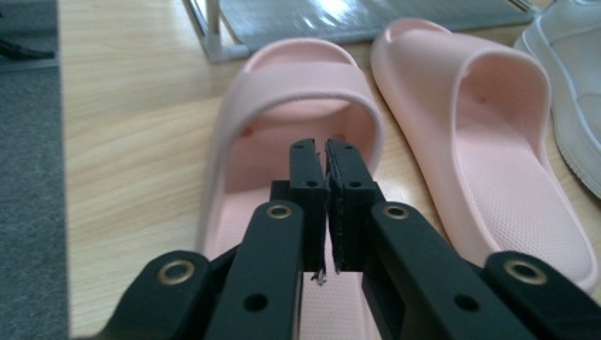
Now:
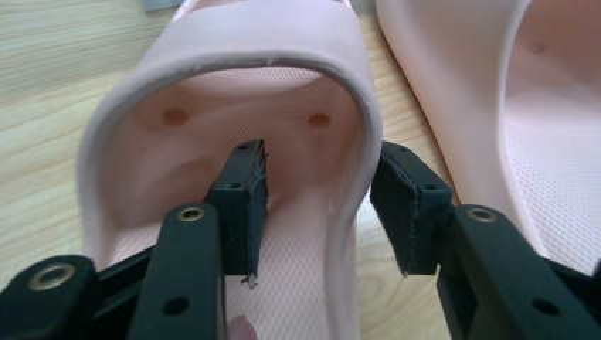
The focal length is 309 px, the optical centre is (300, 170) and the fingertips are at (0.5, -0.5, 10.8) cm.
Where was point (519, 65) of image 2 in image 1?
[469, 110]
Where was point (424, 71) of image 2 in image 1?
[406, 110]
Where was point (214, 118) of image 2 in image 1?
[271, 133]
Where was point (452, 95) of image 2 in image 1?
[424, 126]
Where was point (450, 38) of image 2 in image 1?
[421, 90]
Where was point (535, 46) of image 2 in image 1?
[479, 98]
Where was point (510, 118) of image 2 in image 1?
[463, 142]
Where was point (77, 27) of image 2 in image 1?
[164, 70]
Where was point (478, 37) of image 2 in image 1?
[438, 90]
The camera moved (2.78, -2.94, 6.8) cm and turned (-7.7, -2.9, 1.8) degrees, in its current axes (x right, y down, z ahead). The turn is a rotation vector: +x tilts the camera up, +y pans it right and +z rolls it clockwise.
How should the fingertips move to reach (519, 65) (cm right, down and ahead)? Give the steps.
In image 1: (469, 110)
Lens distortion: small
Corrected for the turn = (469, 110) rotated by (7.7, 2.9, -1.8) degrees = (494, 57)
Disparity in x = 494 − 519 = -25 px
Pixels from centre = 494 − 300 = 194 px
Depth = (focal length × move right − pixels from centre × move ahead) ÷ disparity = (309 × 2.78 − 194 × 6.8) ÷ (-25) = (859.02 − 1319.2) ÷ (-25) = -460.18 ÷ (-25) = 18.4 cm
Right of the camera ≈ 13.2 cm
Down from the camera ≈ -6.3 cm
From the fingertips = (right, down, depth) − fingertips = (13.2, -6.3, 18.4) − (0.5, -0.5, 10.8) = (12.7, -5.8, 7.6) cm
Between the fingers? no
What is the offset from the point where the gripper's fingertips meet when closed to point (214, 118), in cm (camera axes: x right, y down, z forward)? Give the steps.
In image 1: (271, 133)
Lens distortion: small
Corrected for the turn = (271, 133) rotated by (7.7, 2.9, -1.8) degrees = (284, 91)
Disparity in x = 284 − 214 = 70 px
Pixels from centre = 284 − 300 = -16 px
Depth = (focal length × move right − pixels from centre × move ahead) ÷ disparity = (309 × 2.78 − (-16) × 6.8) ÷ 70 = (859.02 − (-108.8)) ÷ 70 = 967.82 ÷ 70 = 13.8 cm
Right of the camera = (x − centre x) × depth ÷ focal length = (214 − 300) × 13.8 ÷ 309 = -3.8 cm
Down from the camera = (y − centre y) × depth ÷ focal length = (118 − 170) × 13.8 ÷ 309 = -2.3 cm
From the fingertips = (right, down, depth) − fingertips = (-3.8, -2.3, 13.8) − (0.5, -0.5, 10.8) = (-4.3, -1.8, 3.0) cm
Between the fingers? no
